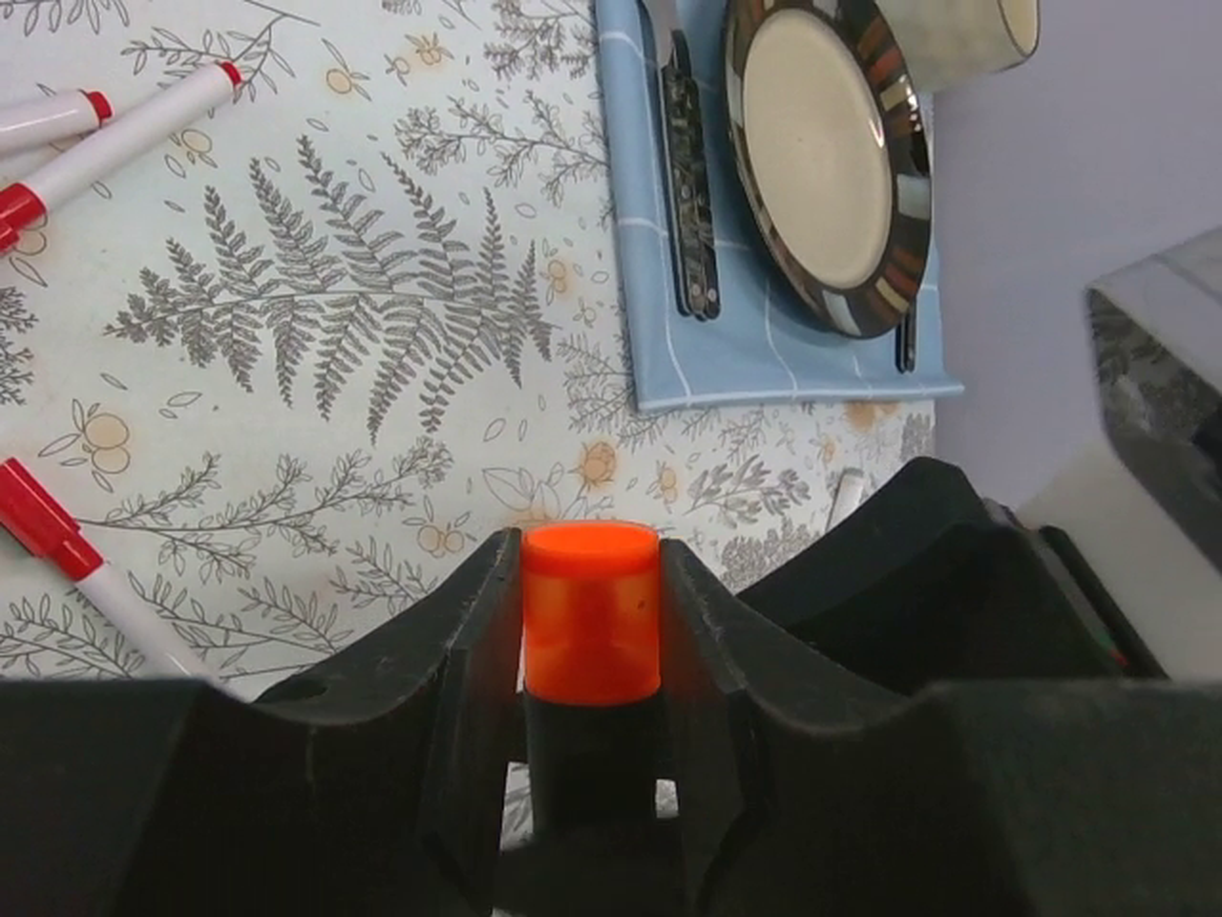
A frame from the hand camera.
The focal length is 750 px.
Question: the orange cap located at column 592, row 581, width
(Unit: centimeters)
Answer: Approximately 1.8cm.

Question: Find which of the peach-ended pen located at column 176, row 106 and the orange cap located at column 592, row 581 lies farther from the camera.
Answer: The peach-ended pen.

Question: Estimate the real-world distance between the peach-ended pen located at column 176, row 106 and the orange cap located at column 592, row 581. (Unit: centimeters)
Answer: Approximately 19.0cm.

